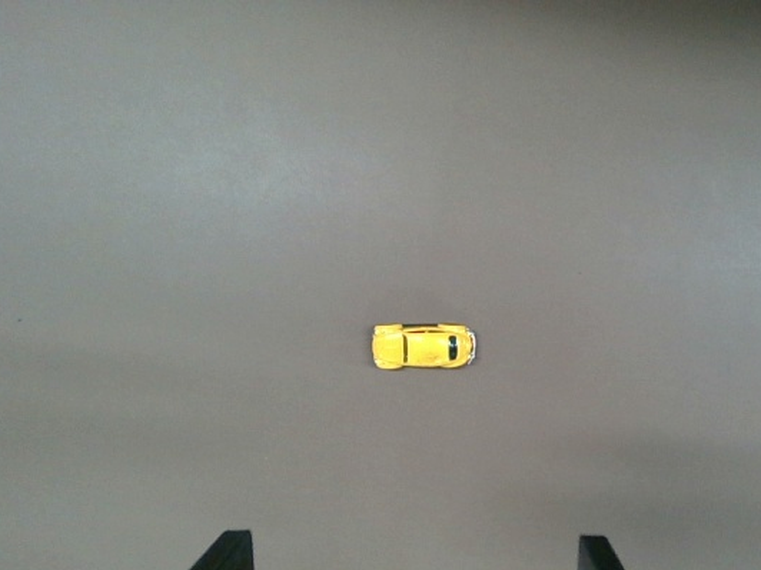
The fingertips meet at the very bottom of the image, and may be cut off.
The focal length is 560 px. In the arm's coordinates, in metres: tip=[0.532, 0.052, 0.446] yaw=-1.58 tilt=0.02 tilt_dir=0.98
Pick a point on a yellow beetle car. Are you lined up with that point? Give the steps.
Yellow beetle car: pixel (445, 346)
Going straight down, the gripper lands at: (451, 361)
Offset right in the image ≈ -0.006 m
Offset up in the image ≈ 0.016 m
Image right, in the arm's axes = (cos(yaw), sin(yaw)) = (cos(-1.58), sin(-1.58)) = (-0.009, -1.000)
Image up, in the arm's axes = (-sin(yaw), cos(yaw)) = (1.000, -0.009)
Move = offset right × image right + offset up × image up = -0.006 × (-0.009, -1.000) + 0.016 × (1.000, -0.009) = (0.016, 0.006) m
New position = tip + move = (0.532, 0.052) + (0.016, 0.006) = (0.548, 0.058) m
Length of the move = √(0.016² + 0.006²) = 0.017 m
Lined up (within 0.02 m)? 0.017 < 0.02, so yes
